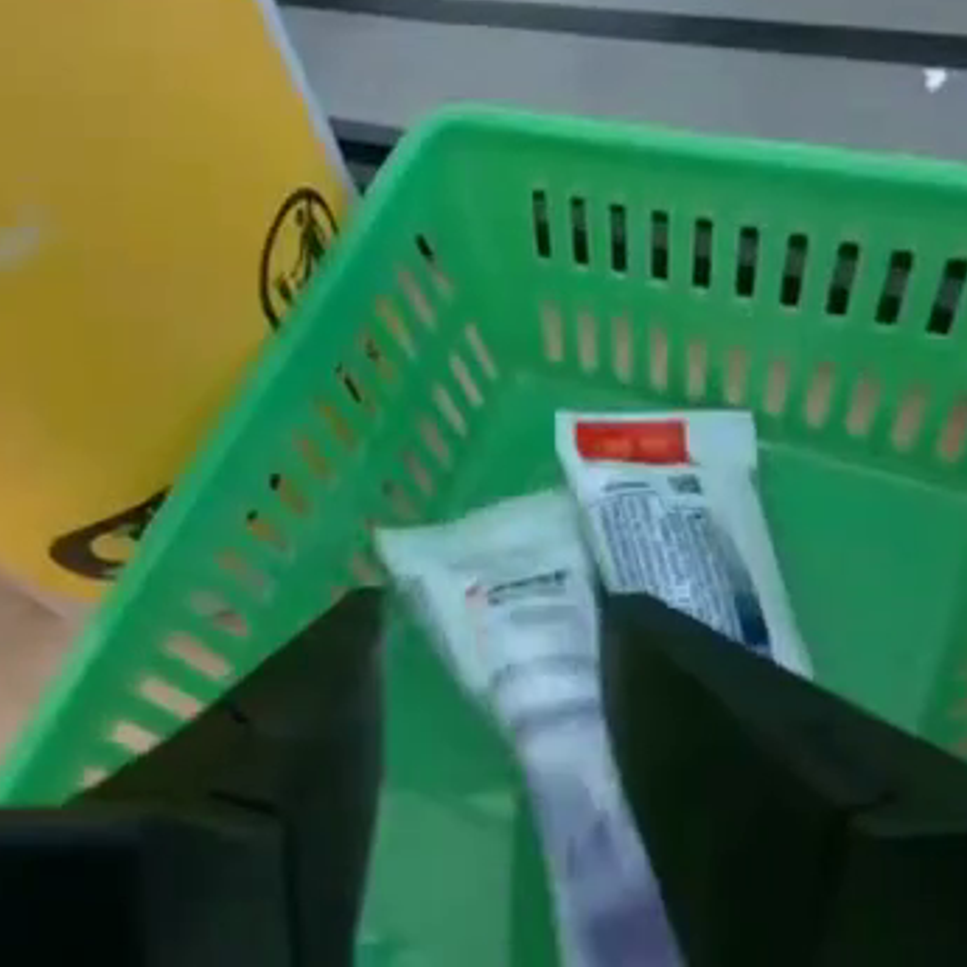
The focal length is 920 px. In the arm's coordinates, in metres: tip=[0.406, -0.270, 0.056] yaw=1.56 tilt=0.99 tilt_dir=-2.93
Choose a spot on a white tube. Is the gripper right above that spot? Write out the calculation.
White tube: at (525, 671)
Going straight down, the gripper lands at: (523, 679)
Gap right in the picture ≈ 0.000 m
Gap up in the picture ≈ 0.001 m
Picture right, in the arm's axes = (cos(yaw), sin(yaw)) = (cos(1.56), sin(1.56)) = (0.011, 1.000)
Picture up, in the arm's axes = (-sin(yaw), cos(yaw)) = (-1.000, 0.011)
Move = gap right * picture right + gap up * picture up = 0.000 * (0.011, 1.000) + 0.001 * (-1.000, 0.011) = (-0.001, 0.000) m
New position = tip + move = (0.406, -0.270) + (-0.001, 0.000) = (0.405, -0.270) m
Distance to move = sqrt((-0.001)^2 + 0.000^2) = 0.001 m
Lined up (within 0.02 m)? 0.001 < 0.02, so yes
